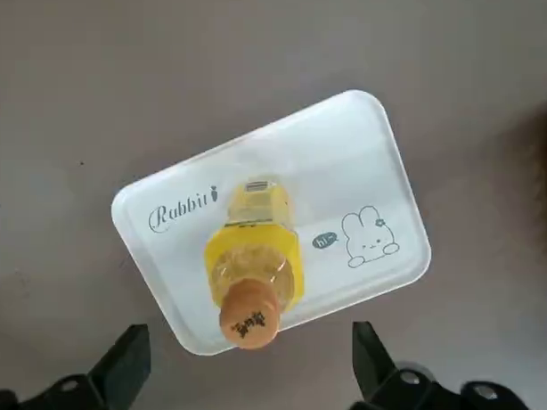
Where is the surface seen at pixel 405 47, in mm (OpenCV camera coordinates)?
(130, -155, 336)

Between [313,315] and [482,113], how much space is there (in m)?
0.285

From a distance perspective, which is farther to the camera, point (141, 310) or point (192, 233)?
point (141, 310)

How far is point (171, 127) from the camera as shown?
35.8 cm

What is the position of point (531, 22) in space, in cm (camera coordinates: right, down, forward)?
(24.8, -17.5, 33.0)

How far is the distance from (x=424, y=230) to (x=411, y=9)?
0.735 ft

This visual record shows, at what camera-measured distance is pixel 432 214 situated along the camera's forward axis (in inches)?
14.81

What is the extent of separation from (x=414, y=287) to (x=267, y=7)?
338 millimetres

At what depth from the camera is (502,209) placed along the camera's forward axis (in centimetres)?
37.4

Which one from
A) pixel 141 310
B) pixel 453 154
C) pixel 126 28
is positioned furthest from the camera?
pixel 141 310

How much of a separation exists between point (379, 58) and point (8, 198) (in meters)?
0.423

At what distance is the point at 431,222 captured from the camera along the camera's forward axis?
378 mm

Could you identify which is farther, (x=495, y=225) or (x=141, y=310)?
(x=141, y=310)

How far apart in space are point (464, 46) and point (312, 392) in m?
0.426

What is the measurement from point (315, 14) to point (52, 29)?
260mm

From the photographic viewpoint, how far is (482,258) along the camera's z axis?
38.7cm

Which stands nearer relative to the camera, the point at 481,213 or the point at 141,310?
the point at 481,213

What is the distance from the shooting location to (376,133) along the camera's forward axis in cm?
35.4

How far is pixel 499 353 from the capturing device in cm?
41.6

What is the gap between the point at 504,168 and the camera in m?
0.363

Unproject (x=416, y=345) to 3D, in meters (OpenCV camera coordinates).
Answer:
(0.172, 0.169, 0.414)

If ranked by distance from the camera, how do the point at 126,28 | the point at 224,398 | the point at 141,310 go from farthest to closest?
the point at 224,398 → the point at 141,310 → the point at 126,28

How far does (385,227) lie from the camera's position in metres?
0.379
